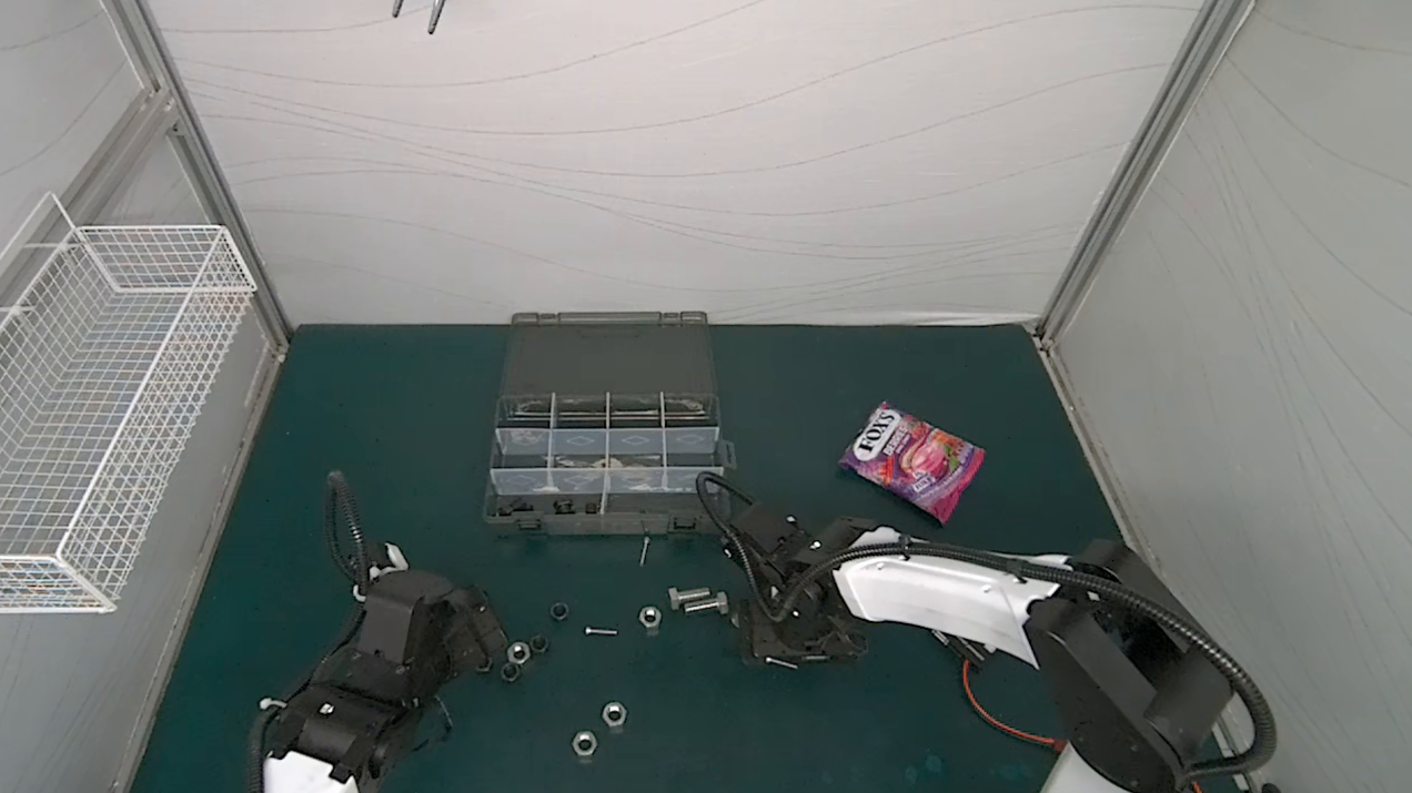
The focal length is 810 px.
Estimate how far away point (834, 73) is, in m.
0.964
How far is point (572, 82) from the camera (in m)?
0.964
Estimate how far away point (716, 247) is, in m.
1.166
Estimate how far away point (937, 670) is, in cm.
90.2
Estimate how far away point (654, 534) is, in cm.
101.7
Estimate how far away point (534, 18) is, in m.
0.895
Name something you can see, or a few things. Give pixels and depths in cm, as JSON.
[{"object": "grey plastic organizer box", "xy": [603, 423], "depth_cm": 107.2}, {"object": "white wire basket", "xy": [34, 459], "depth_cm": 69.9}]
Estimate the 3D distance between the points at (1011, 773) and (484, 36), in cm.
97.6
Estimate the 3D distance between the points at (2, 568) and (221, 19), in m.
0.659
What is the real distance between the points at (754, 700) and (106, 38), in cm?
101.6
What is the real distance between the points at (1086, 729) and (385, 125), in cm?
95.2
